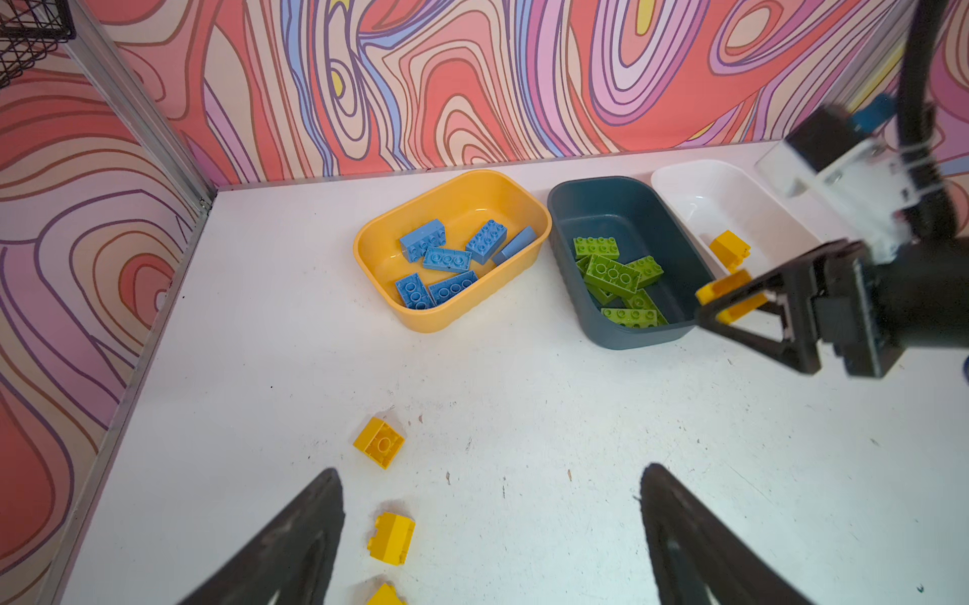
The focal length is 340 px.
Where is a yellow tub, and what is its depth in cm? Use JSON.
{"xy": [420, 321], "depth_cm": 38.5}
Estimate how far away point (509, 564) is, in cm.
30.3
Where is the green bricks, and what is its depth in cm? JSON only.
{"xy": [611, 276], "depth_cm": 43.6}
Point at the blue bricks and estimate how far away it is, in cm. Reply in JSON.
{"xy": [445, 258], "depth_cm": 47.6}
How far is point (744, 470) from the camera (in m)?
0.351
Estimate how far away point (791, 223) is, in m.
0.473
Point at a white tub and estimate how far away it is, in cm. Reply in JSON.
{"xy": [702, 192], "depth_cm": 57.2}
